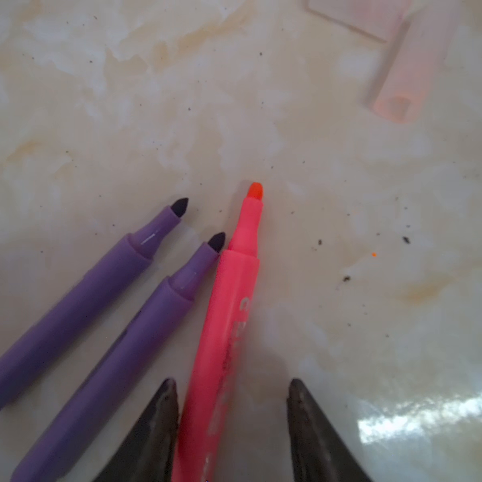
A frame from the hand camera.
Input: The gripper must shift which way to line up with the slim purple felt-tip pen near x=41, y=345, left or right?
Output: The lateral correction needed for the slim purple felt-tip pen near x=41, y=345 is to the left.
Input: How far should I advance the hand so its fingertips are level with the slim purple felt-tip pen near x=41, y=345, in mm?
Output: To be level with the slim purple felt-tip pen near x=41, y=345, the gripper must still advance 17 millimeters.
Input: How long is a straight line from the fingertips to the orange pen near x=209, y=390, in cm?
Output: The Euclidean distance from the gripper fingertips to the orange pen near x=209, y=390 is 0.9 centimeters.
